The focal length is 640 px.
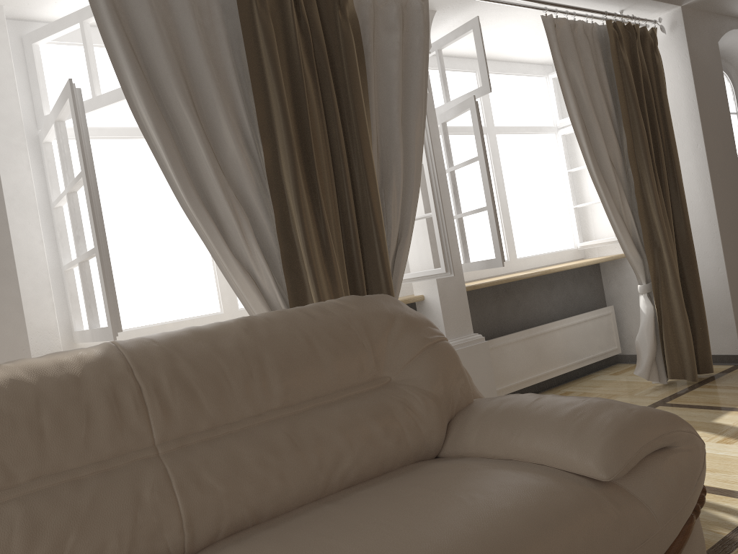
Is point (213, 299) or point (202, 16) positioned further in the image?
point (213, 299)

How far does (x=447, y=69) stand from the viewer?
4236 mm

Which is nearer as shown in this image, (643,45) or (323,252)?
(323,252)

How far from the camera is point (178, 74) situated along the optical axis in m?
2.25

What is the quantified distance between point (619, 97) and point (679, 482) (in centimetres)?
293

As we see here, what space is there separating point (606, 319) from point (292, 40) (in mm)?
3152

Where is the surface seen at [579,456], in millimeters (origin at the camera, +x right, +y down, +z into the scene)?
(448, 382, 1359)

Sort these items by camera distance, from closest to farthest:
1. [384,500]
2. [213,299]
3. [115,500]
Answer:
[115,500], [384,500], [213,299]

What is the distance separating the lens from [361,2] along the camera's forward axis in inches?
110

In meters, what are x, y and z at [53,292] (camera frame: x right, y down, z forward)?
(-1.35, 0.07, 2.73)

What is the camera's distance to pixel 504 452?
5.02 ft

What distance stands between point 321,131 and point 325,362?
1.22 metres

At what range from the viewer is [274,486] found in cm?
140

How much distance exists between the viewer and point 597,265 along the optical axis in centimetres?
477

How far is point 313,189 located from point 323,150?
0.20 meters

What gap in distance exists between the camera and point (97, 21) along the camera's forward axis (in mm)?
2138

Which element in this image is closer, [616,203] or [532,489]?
[532,489]

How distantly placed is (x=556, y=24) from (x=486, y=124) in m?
0.91

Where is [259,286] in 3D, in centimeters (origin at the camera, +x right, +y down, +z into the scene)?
(-41, 4, 241)

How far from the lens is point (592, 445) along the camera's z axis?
1359 mm

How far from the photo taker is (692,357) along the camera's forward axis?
146 inches

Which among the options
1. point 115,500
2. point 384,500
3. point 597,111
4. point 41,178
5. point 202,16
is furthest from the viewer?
point 597,111

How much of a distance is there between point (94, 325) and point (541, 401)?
174 centimetres
